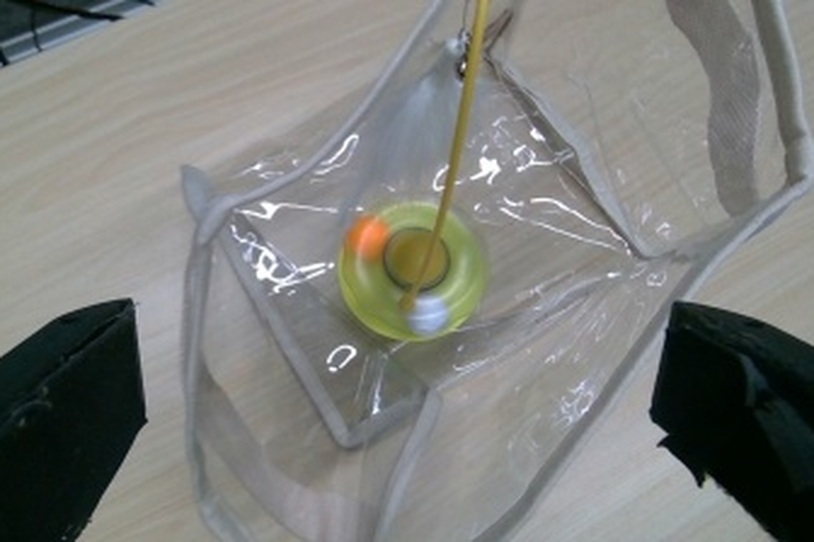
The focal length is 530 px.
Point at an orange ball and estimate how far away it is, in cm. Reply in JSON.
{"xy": [369, 235], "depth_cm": 29.5}
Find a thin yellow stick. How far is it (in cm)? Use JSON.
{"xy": [437, 233], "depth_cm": 29.2}
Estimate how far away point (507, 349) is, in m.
0.34
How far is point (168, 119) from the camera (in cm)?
37.5
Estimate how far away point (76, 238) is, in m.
0.35
